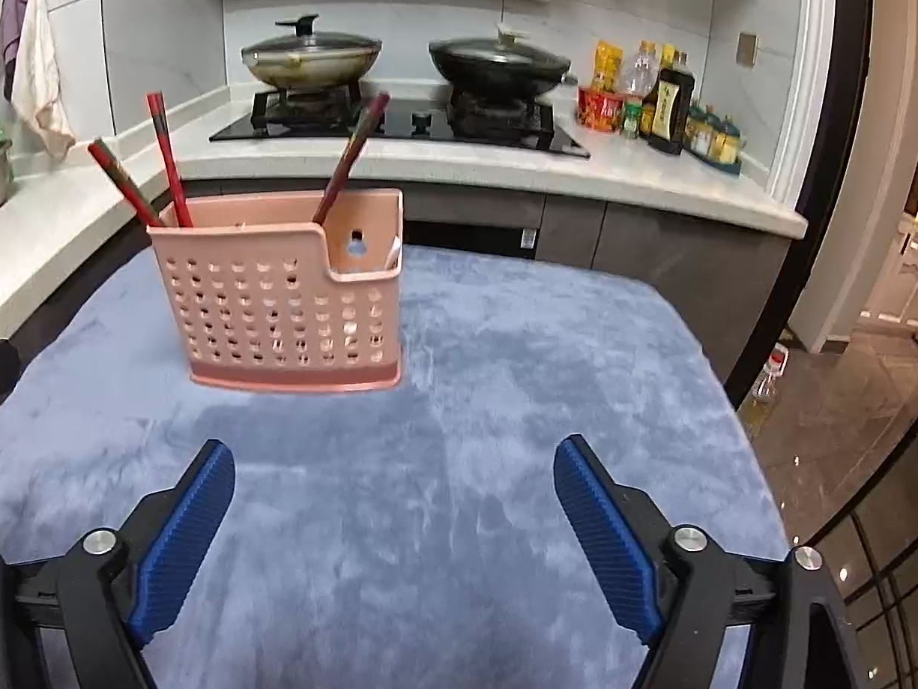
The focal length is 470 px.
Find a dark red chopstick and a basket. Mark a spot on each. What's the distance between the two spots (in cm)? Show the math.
Dark red chopstick: at (102, 156), depth ≈ 25.6 cm
Basket: at (281, 301), depth ≈ 32.3 cm
Offset across the image ≈ 15.5 cm
Depth offset = 32.3 - 25.6 = 6.7 cm
Distance = √(offset across the image² + depth offset²) = √(15.5² + 6.7²) = 16.9 cm
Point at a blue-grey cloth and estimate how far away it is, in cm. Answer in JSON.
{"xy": [393, 616], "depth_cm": 22.3}
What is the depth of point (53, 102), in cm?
63.7
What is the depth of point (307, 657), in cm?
20.1
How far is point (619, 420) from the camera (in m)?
0.332
